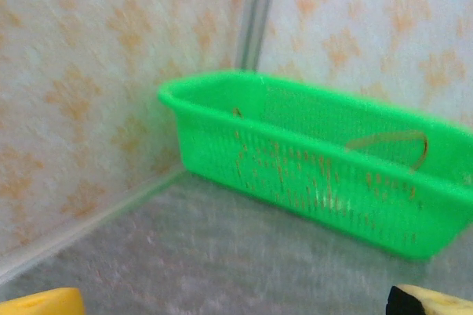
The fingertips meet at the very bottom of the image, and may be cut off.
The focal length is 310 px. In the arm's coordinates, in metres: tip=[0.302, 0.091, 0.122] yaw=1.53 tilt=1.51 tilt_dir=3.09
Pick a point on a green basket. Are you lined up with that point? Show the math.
Green basket: pixel (385, 174)
Going straight down, the gripper lands: below the image
Error right in the image ~ 0.129 m
Error up in the image ~ 0.161 m
Image right, in the arm's axes = (cos(yaw), sin(yaw)) = (cos(1.53), sin(1.53)) = (0.041, 0.999)
Image up, in the arm's axes = (-sin(yaw), cos(yaw)) = (-0.999, 0.041)
Move = error right * image right + error up * image up = 0.129 * (0.041, 0.999) + 0.161 * (-0.999, 0.041) = (-0.156, 0.135) m
Target = tip + move = (0.302, 0.091) + (-0.156, 0.135) = (0.146, 0.226) m
Length of the move = sqrt((-0.156)**2 + 0.135**2) = 0.206 m
Lined up (within 0.02 m)? 0.206 >= 0.02, so no
